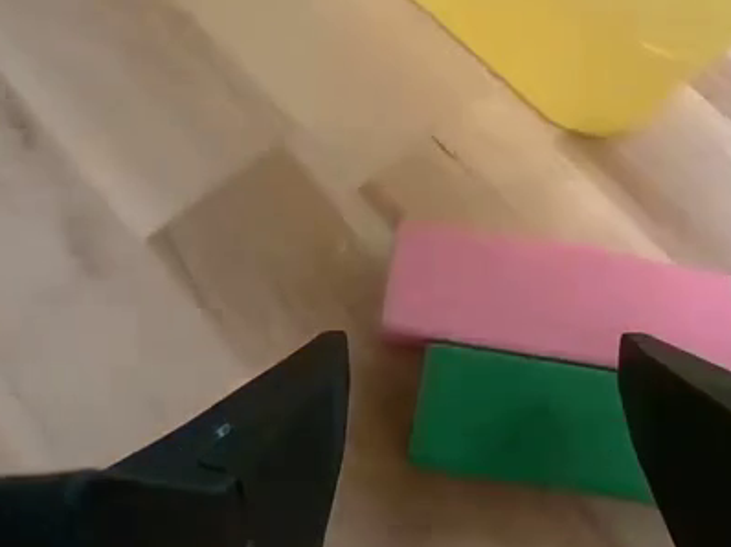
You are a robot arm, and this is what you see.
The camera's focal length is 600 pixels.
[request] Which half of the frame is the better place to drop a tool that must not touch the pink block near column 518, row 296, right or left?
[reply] left
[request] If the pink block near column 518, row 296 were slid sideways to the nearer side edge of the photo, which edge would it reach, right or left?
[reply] right
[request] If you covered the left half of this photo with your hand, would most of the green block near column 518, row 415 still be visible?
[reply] yes
